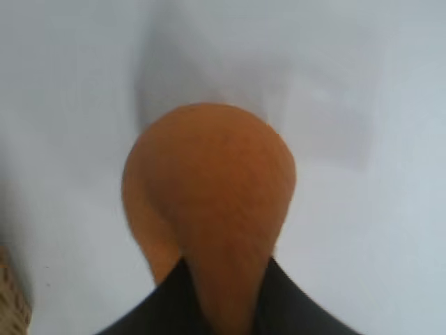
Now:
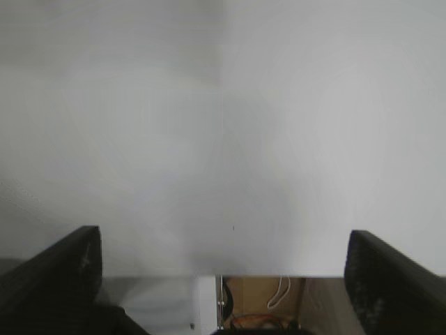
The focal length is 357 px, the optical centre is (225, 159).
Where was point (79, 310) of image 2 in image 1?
on the gripper
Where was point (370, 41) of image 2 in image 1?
out of view
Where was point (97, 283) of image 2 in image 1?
on the gripper
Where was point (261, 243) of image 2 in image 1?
out of view
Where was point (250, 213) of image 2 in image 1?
out of view
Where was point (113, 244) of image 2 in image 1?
out of view
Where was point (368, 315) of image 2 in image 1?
on the gripper
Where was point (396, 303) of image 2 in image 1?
on the gripper
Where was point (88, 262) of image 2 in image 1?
on the gripper
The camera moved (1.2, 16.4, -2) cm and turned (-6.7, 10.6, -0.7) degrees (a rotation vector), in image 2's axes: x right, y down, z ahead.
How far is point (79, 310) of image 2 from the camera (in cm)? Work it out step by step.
In image 1: it moves with the camera, so can't triangulate
Depth ≈ 10.5 cm
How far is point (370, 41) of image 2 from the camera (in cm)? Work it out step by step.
In image 1: out of view, so can't triangulate
Depth ≈ 22.4 cm
